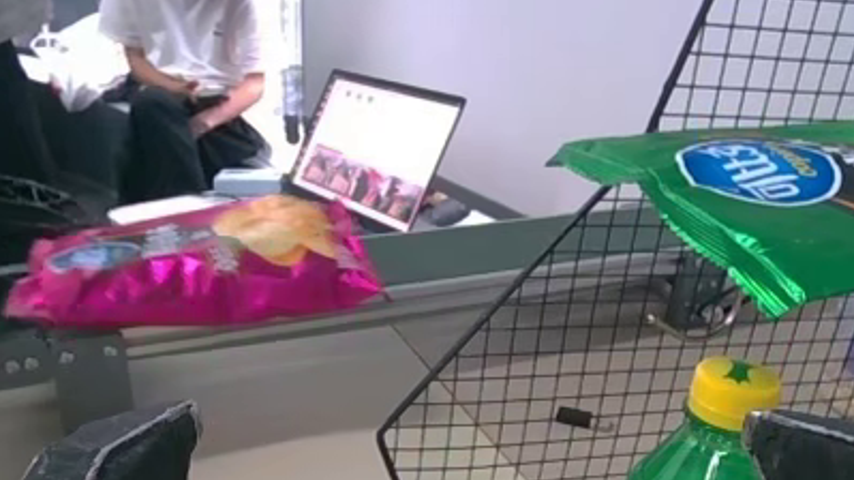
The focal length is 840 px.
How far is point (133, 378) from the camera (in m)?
0.555
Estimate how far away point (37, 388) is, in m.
0.538
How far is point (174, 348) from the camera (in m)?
0.508
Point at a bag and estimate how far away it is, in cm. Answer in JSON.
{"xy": [195, 264], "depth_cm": 45.9}
